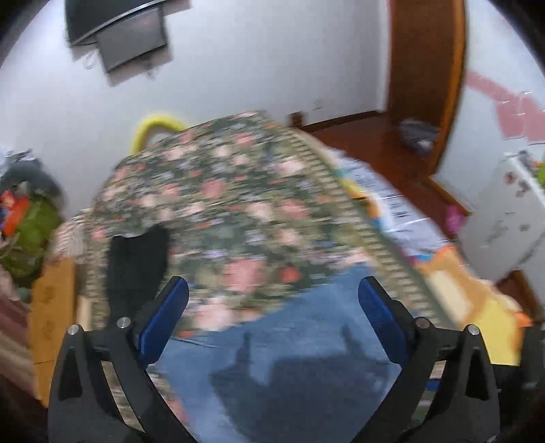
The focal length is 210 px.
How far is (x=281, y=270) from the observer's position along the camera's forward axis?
0.33 m

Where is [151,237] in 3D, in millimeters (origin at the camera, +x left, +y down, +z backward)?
(294, 40, -442)

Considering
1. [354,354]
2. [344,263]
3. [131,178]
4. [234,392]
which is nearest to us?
[234,392]

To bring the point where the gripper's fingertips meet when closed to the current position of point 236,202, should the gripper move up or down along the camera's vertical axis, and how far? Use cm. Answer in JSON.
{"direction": "up", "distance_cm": 7.0}

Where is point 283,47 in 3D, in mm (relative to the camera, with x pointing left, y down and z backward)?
(-69, -1198, -1082)

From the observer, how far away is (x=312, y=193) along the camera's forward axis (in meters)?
0.46

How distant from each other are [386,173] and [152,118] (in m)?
1.59

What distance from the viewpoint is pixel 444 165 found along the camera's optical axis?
39.11 inches

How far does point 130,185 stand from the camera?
0.51 metres

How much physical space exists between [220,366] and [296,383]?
0.09 meters

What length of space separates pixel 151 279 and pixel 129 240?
0.14 meters

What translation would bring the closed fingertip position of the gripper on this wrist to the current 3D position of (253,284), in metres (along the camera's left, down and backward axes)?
(0.030, 0.061, -0.173)

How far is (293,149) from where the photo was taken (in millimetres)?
513

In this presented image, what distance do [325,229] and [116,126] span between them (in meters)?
1.35

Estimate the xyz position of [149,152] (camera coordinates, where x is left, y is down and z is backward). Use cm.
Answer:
(41.9, -22.9, -59.1)

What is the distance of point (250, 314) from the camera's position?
0.28 m

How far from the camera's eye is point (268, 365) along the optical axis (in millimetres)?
209

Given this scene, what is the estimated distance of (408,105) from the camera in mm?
1480

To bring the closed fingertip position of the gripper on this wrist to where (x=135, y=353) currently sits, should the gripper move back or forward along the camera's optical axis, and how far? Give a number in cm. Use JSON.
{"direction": "back", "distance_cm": 8.0}

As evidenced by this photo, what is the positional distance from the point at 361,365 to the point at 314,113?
1.80 meters

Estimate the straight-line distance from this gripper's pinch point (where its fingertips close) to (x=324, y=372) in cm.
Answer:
17.0

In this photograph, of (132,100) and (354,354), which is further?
(132,100)

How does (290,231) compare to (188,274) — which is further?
(290,231)

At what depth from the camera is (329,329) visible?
9.30 inches

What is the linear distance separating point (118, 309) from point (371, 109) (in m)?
2.47

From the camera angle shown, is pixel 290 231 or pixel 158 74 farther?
pixel 158 74

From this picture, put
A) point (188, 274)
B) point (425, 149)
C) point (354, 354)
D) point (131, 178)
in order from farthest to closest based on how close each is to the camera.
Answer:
point (425, 149) > point (131, 178) > point (188, 274) > point (354, 354)
